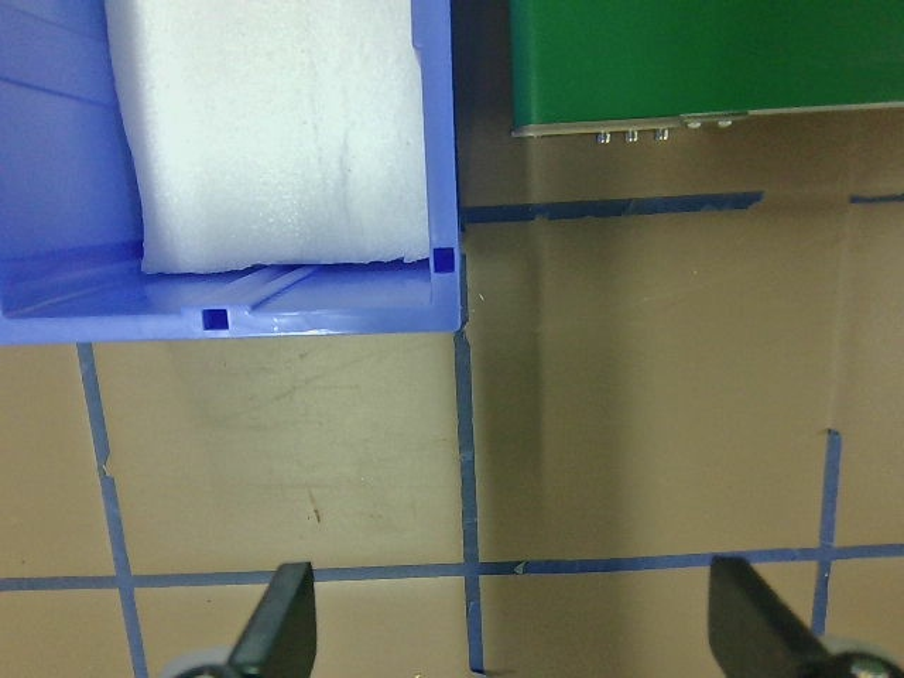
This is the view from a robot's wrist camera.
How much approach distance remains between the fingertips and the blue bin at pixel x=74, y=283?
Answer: 6.5 in
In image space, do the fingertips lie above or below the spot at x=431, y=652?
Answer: Above
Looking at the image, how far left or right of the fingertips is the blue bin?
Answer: 7.8 in to the left
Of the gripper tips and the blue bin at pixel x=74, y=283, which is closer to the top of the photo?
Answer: The blue bin at pixel x=74, y=283
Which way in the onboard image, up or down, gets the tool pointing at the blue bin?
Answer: Up
